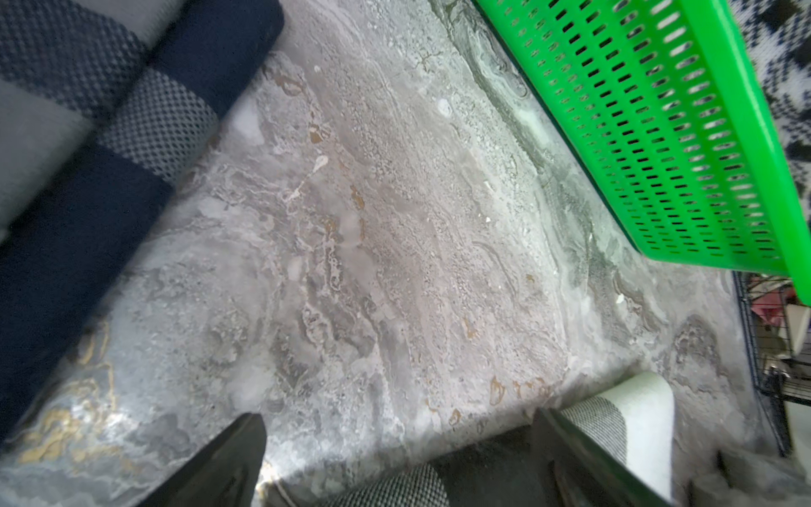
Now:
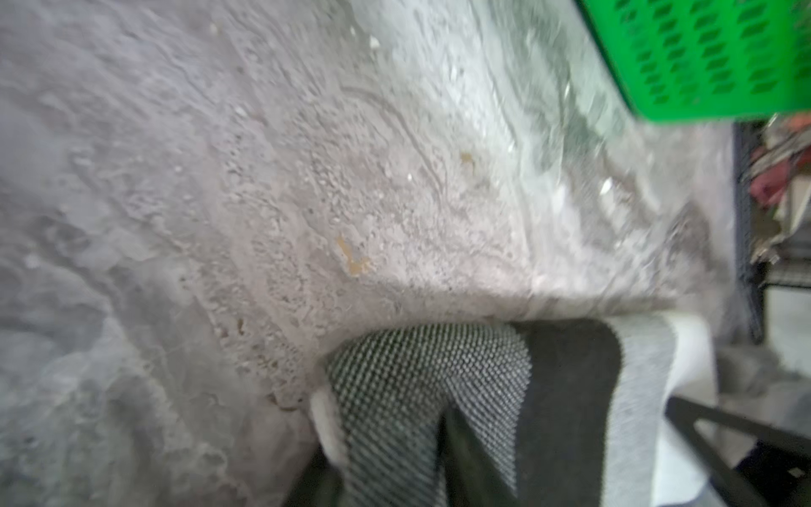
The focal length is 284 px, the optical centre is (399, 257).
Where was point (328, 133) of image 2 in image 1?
[465, 263]
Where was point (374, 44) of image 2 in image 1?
[488, 220]
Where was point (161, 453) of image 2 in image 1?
[381, 417]
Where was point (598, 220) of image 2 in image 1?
[615, 322]
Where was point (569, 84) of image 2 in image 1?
[592, 233]
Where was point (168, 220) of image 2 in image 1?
[401, 302]
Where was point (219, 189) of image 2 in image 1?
[420, 289]
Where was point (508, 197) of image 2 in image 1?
[553, 301]
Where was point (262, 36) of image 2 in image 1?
[444, 221]
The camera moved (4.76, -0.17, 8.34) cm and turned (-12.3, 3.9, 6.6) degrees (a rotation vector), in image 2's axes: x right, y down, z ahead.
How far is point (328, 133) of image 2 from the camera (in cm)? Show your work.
Same point in image 1: (465, 263)
Lens distortion: small
Corrected for the turn = (465, 263) rotated by (12.3, -3.9, -6.6) degrees = (443, 195)
Parallax in x = 443 − 328 = 115 px
Pixels from centre = 443 − 399 = 44 px
Depth = (focal length × move right − pixels from centre × move ahead) / parallax = (284 × 4.76 − 44 × 8.34) / 115 = (1351.84 − 366.96) / 115 = 984.88 / 115 = 8.6 cm
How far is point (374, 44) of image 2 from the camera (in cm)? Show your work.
Same point in image 1: (488, 220)
Lens distortion: small, but non-square pixels can throw off triangulation
Depth by eye ≈ 9.2 cm
